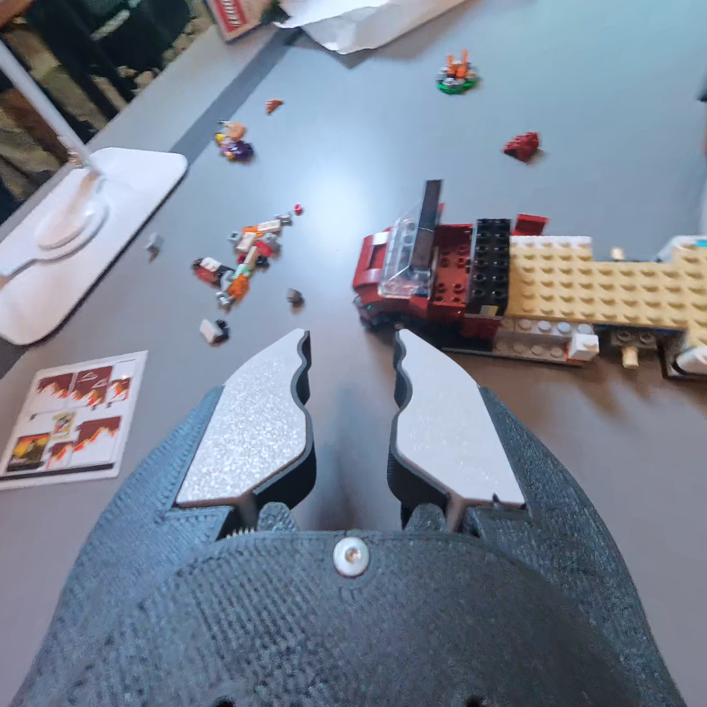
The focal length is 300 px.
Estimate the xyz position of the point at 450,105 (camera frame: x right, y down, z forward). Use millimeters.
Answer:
(80, -205, 245)

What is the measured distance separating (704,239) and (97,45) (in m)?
1.631

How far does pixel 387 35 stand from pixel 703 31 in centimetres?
24.9

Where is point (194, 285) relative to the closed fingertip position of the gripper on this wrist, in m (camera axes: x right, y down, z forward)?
(-0.121, -0.043, 0.083)

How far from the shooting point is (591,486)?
12.5 cm

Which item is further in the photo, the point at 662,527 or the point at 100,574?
the point at 662,527

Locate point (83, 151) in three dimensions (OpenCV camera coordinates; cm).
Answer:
(-26.8, -20.0, 29.5)

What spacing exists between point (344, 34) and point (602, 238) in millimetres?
318

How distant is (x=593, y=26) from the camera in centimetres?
24.3

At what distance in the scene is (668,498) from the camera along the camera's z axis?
11.8cm

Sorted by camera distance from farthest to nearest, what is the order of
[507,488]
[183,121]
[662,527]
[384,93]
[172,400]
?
[183,121] → [384,93] → [172,400] → [662,527] → [507,488]

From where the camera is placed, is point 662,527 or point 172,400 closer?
point 662,527

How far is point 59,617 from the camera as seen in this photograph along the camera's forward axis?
0.046 m

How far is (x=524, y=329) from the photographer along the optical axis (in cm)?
14.1

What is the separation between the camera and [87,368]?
8.55 inches

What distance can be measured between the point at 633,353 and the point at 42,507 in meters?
0.330

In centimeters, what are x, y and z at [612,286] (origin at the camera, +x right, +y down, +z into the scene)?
(11.9, -3.1, 13.7)

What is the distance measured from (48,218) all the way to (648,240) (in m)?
0.483

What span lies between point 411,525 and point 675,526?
13.1 centimetres

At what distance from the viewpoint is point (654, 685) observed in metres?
0.041

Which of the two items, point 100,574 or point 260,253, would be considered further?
point 260,253

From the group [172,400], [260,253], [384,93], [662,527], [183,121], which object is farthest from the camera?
[183,121]

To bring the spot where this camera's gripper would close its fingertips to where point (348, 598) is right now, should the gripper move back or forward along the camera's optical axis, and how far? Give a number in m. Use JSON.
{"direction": "back", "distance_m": 0.099}

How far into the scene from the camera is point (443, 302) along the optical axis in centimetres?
13.5

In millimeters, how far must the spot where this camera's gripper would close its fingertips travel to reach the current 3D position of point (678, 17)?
359

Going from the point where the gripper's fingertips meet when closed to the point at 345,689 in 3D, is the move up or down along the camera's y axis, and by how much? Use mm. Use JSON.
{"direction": "down", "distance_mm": 51}

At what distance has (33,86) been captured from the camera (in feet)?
0.802
